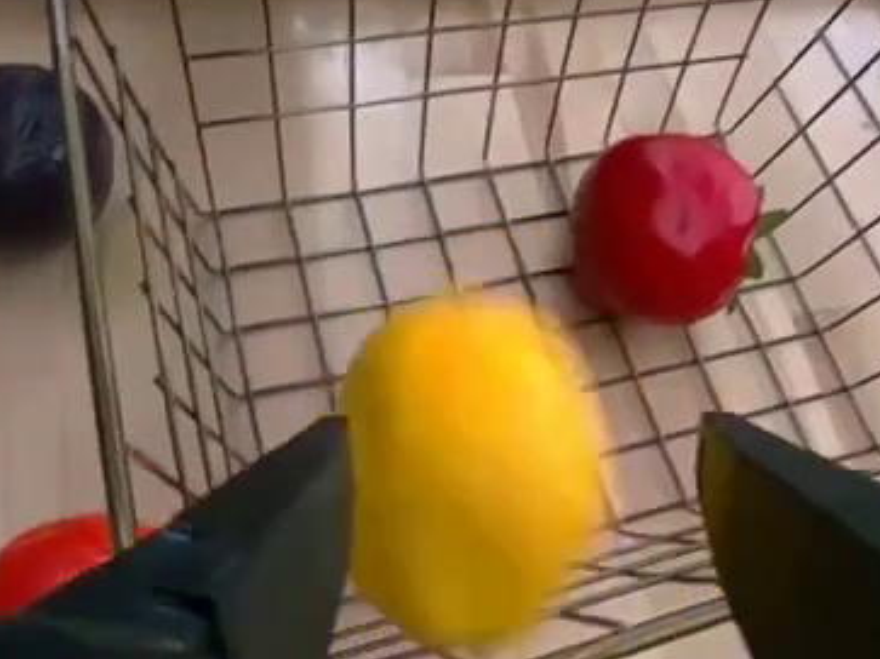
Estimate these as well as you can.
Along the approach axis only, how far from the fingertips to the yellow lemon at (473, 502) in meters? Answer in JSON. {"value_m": 0.01}
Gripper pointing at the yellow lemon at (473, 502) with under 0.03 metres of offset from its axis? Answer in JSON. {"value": true}
